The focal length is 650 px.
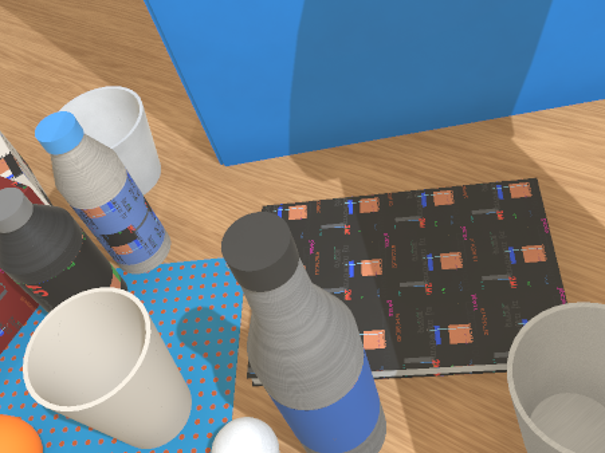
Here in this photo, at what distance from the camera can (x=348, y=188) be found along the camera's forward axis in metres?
0.580

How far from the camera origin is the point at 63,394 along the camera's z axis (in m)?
0.434

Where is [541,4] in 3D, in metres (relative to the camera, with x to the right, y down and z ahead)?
(0.185, -0.171, 0.495)

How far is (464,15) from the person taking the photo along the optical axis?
1.639ft

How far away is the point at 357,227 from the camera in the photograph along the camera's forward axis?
53.4cm

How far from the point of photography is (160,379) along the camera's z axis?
42.4 centimetres

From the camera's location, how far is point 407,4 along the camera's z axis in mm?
490

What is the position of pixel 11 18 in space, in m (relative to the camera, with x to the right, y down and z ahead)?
(-0.386, -0.278, 0.869)

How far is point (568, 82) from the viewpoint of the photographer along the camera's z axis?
0.560m

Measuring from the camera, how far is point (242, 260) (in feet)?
0.887

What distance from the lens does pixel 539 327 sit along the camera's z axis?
374mm
